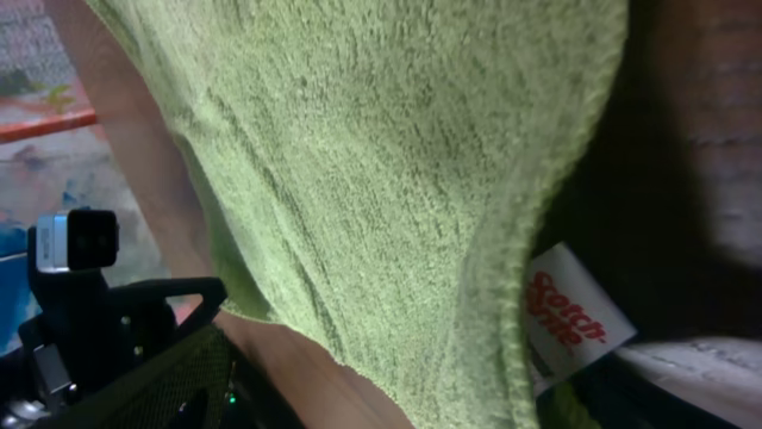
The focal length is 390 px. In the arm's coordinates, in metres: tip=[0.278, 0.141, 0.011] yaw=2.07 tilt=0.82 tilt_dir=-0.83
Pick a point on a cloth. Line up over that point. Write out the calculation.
Cloth: at (382, 120)
Where the gripper would land: (450, 294)
Gap right in the picture ≈ -0.031 m
Gap up in the picture ≈ 0.043 m
Picture right, in the arm's axes = (cos(yaw), sin(yaw)) = (cos(2.07), sin(2.07)) = (-0.479, 0.878)
Picture up, in the arm's axes = (-sin(yaw), cos(yaw)) = (-0.878, -0.479)
Move = gap right · picture right + gap up · picture up = -0.031 · (-0.479, 0.878) + 0.043 · (-0.878, -0.479) = (-0.023, -0.048) m
Target = tip + move = (0.278, 0.141) + (-0.023, -0.048) = (0.255, 0.093) m
Length of the move = √((-0.023)² + (-0.048)²) = 0.053 m
Already lined up (within 0.02 m)? 0.053 ≥ 0.02, so no
